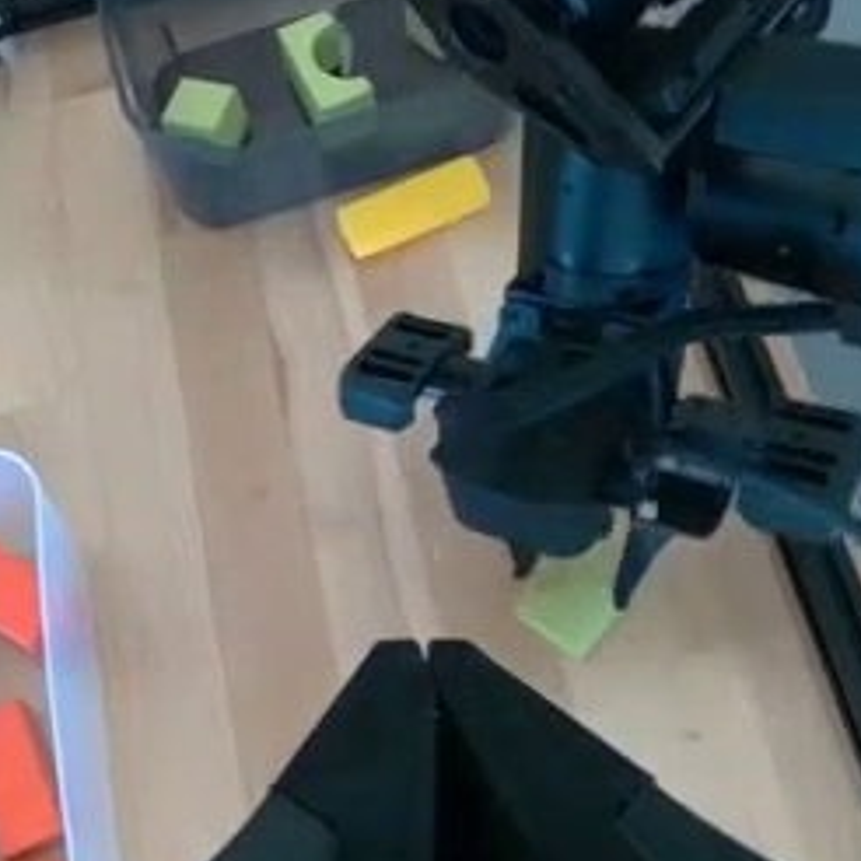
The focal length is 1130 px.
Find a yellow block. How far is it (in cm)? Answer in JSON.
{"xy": [442, 197], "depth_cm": 55.8}
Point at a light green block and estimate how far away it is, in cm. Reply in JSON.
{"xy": [208, 117], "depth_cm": 56.5}
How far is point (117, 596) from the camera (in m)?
0.513
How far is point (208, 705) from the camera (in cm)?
48.8
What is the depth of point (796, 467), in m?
0.358
